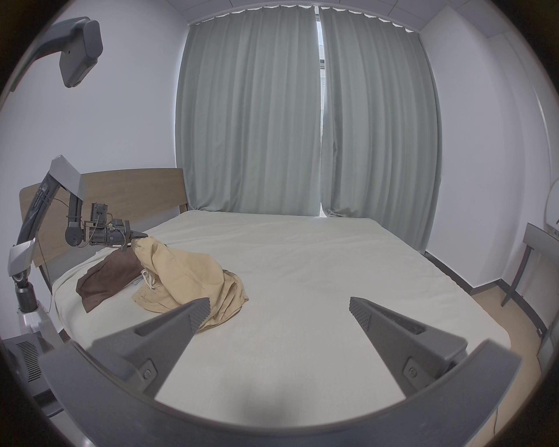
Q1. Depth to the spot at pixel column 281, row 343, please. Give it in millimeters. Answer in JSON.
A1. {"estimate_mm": 299}

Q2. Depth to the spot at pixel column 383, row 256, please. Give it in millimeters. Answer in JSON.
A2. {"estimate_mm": 683}

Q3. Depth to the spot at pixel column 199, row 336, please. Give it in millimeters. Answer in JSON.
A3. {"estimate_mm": 298}

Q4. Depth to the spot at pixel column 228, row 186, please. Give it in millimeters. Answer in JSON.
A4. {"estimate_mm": 1428}

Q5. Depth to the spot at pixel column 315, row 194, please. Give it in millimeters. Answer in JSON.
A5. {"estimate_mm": 1387}

